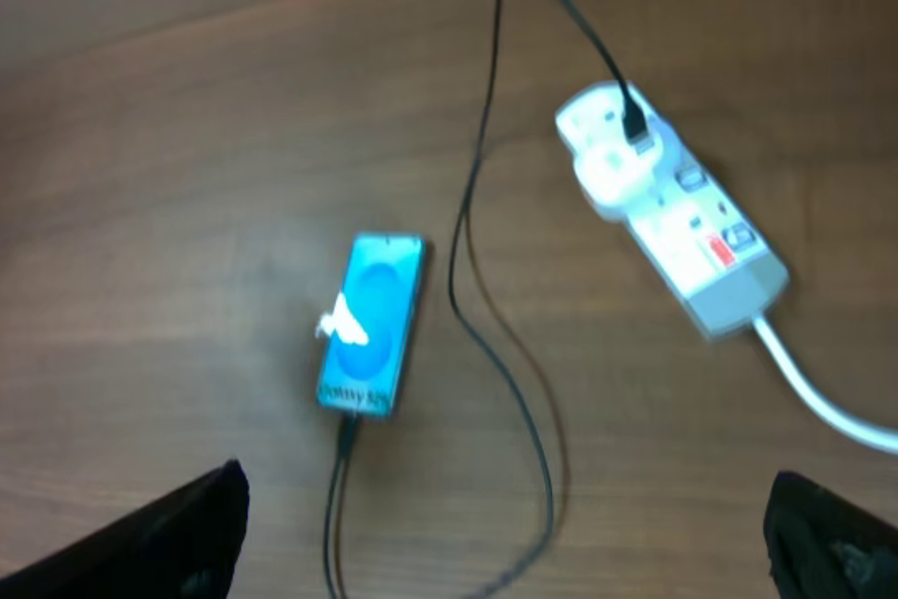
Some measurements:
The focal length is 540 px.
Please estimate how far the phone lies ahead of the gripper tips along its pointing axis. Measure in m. 0.313
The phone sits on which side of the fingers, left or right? left
